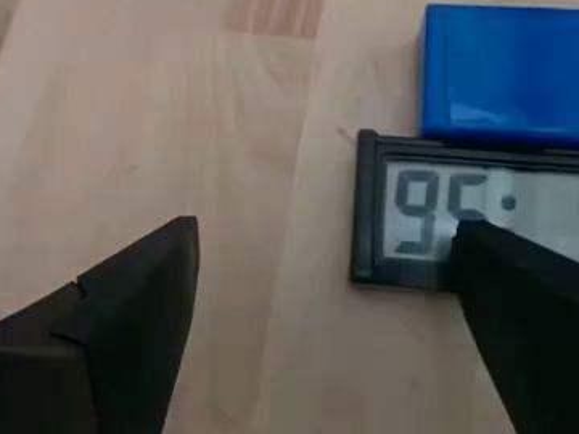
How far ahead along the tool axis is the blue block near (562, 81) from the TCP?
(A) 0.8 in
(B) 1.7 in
(A)

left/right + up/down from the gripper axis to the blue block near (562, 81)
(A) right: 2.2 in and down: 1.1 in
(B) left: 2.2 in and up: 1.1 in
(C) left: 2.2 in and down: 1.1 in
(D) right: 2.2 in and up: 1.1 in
(D)

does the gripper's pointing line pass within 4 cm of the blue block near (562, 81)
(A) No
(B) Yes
(A)

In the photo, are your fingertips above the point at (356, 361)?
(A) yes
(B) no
(A)

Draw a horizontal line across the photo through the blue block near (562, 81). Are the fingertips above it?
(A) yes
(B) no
(B)

